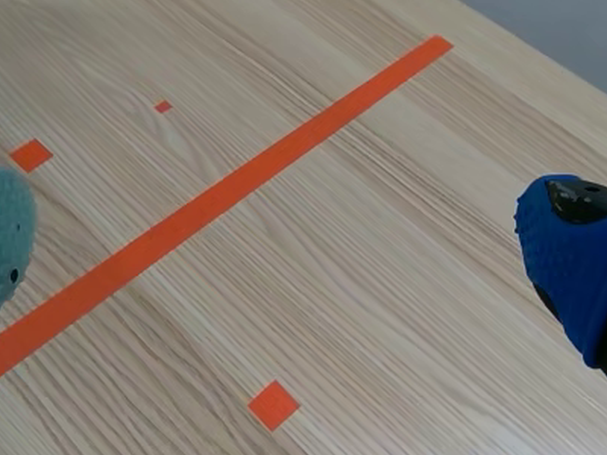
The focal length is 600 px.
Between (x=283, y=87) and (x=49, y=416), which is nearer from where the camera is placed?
(x=49, y=416)

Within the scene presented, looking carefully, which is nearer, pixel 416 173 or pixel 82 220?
pixel 82 220

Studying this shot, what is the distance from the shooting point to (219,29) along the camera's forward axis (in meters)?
0.466

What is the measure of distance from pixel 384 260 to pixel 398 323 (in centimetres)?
4.2

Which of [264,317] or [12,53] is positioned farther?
[12,53]

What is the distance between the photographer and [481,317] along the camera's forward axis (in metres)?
0.359

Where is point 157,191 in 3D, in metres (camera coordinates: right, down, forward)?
(-0.091, -0.023, 0.375)

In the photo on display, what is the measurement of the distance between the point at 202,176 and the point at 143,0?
0.608 ft

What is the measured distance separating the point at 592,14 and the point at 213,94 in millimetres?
852

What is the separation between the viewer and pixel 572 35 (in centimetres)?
103.4

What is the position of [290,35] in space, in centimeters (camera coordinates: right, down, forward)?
(-1.1, -15.7, 47.5)

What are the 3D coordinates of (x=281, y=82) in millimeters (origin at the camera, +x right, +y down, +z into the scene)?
(-17, -110, 444)

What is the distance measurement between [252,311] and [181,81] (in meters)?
0.188

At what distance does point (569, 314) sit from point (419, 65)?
0.412 m

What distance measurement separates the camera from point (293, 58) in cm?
46.0

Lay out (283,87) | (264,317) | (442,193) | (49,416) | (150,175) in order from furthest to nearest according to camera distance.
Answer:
(283,87) > (442,193) > (150,175) > (264,317) > (49,416)

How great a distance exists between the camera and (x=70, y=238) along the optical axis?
0.348 meters

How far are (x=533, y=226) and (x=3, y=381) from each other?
0.283 metres

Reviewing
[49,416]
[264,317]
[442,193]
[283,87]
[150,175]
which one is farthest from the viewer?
[283,87]

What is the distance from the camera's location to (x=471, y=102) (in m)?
0.463

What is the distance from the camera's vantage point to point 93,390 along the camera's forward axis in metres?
0.306

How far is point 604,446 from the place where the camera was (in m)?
0.327

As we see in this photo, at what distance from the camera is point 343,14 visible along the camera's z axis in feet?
1.642
